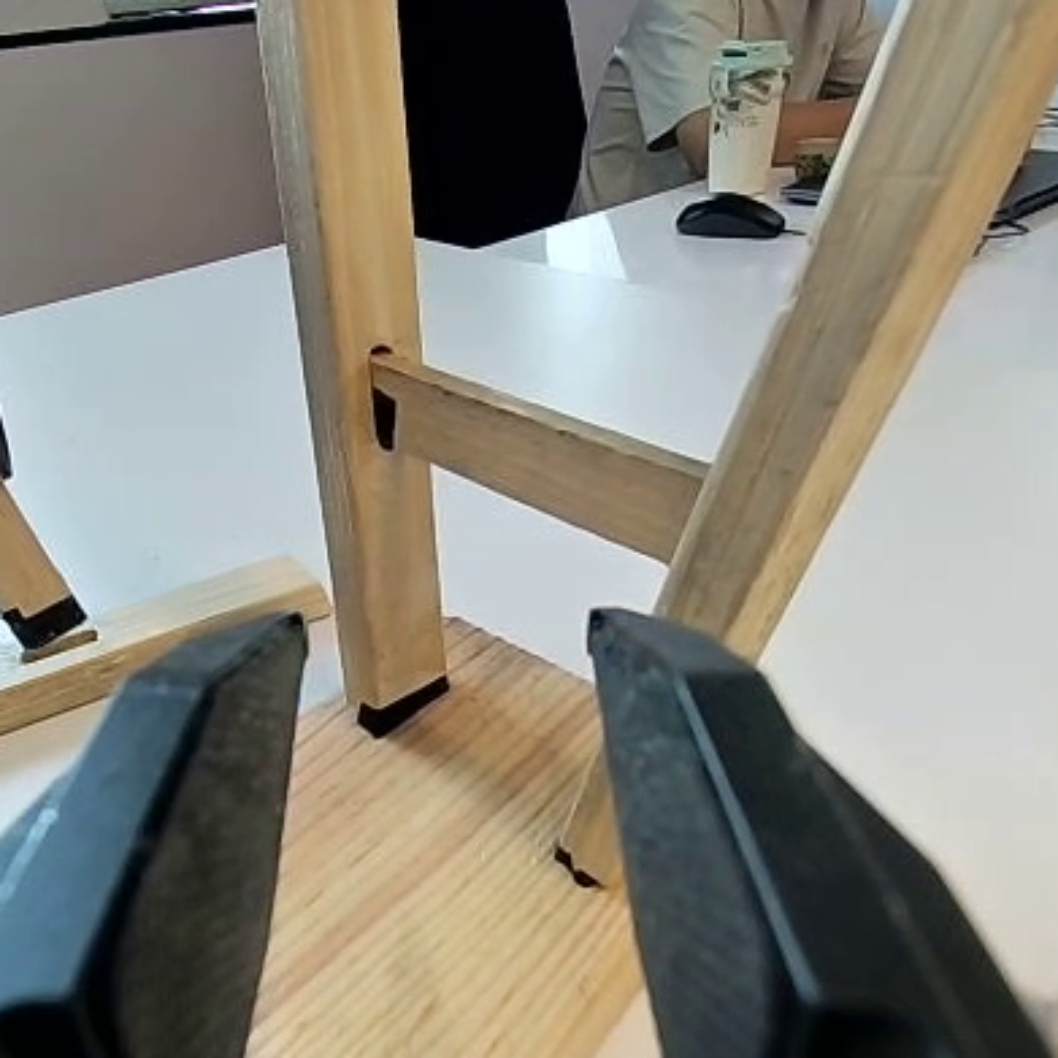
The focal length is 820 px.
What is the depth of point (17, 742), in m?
0.313
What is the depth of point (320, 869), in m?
0.231
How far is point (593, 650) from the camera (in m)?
0.106
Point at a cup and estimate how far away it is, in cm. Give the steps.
Position in the image: (748, 79)
Edge pixels: (711, 112), (778, 122)
Span in pixels = sqrt((778 - 711)^2 + (122 - 112)^2) = 68 px
True span ≈ 7.2 cm
Depth = focal length * true span / span in pixels = 820 * 7.2 / 68 = 86.8 cm
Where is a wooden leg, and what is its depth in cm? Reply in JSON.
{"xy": [994, 9], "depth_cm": 10.9}
